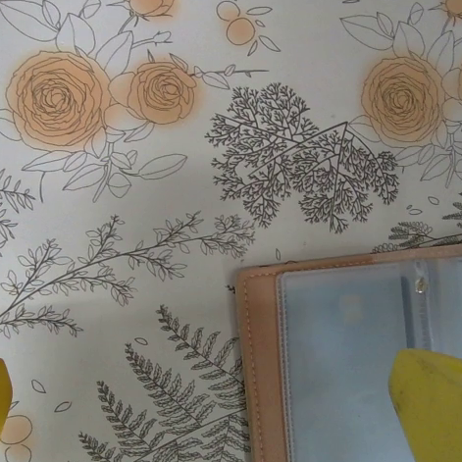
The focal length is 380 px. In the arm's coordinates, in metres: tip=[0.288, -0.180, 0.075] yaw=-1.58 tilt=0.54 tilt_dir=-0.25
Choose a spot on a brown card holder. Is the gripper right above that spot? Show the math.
Brown card holder: pixel (257, 296)
Going straight down, the gripper lands at: (176, 329)
Offset right in the picture ≈ 0.031 m
Offset up in the picture ≈ 0.012 m
Picture right, in the arm's axes = (cos(yaw), sin(yaw)) = (cos(-1.58), sin(-1.58)) = (-0.009, -1.000)
Picture up, in the arm's axes = (-sin(yaw), cos(yaw)) = (1.000, -0.009)
Move = offset right * picture right + offset up * picture up = 0.031 * (-0.009, -1.000) + 0.012 * (1.000, -0.009) = (0.012, -0.031) m
Goal = tip + move = (0.288, -0.180) + (0.012, -0.031) = (0.300, -0.211) m
Length of the move = sqrt(0.012^2 + (-0.031)^2) = 0.033 m
Lined up (within 0.02 m)? 0.033 >= 0.02, so no
